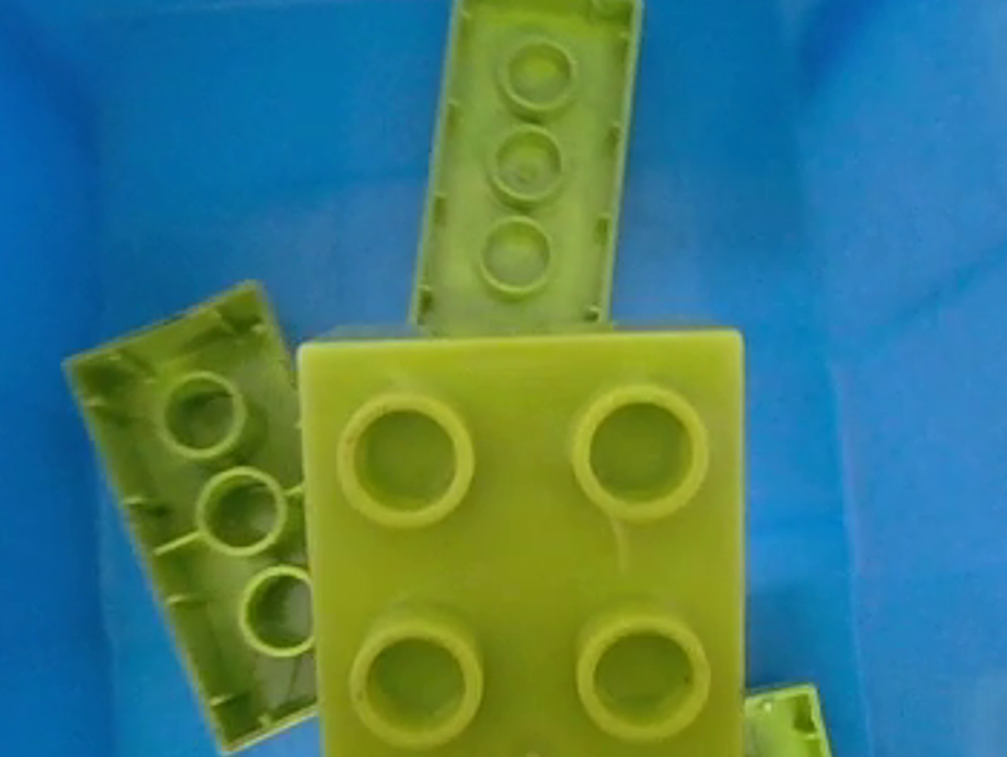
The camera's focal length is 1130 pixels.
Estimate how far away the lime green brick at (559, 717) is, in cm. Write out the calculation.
Actual size ≈ 3.1 cm
Edges: (322, 719), (739, 717)
Size in pixels = √((739 − 322)² + (719 − 717)²) = 417 px
Distance from the camera = focal length × actual size / size in pixels = 1130 × 3.1 / 417 = 8.4 cm
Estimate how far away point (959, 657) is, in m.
0.155
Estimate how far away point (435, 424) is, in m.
0.080
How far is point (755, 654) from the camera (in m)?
0.187
